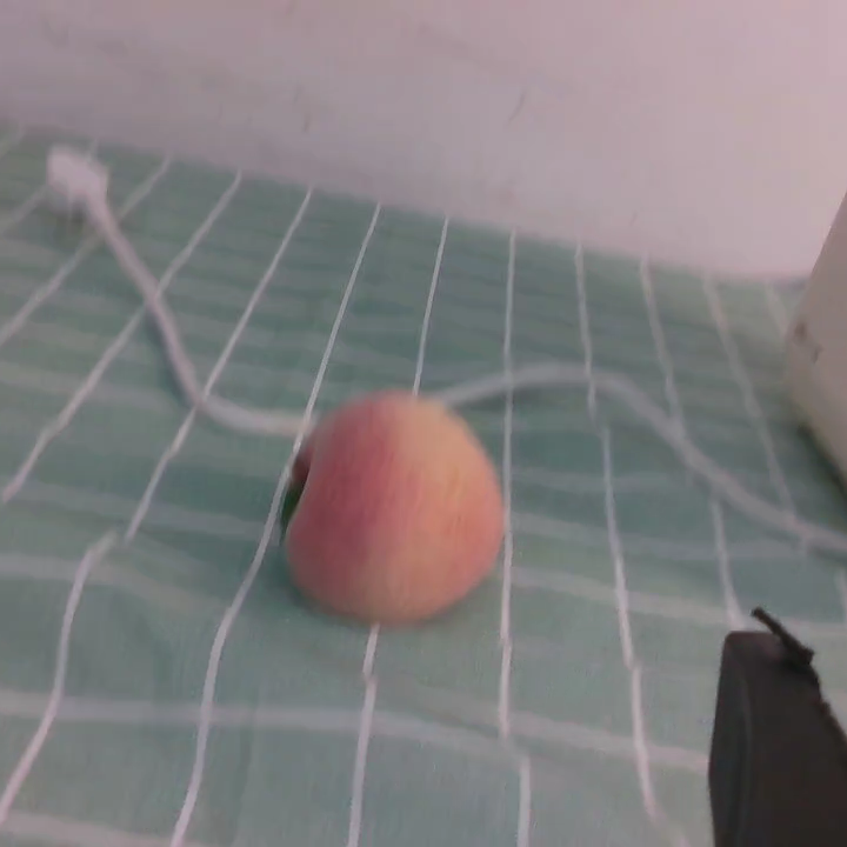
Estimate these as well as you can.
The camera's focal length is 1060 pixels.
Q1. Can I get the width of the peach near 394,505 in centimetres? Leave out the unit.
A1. 7.5

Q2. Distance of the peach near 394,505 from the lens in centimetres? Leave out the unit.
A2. 34.1

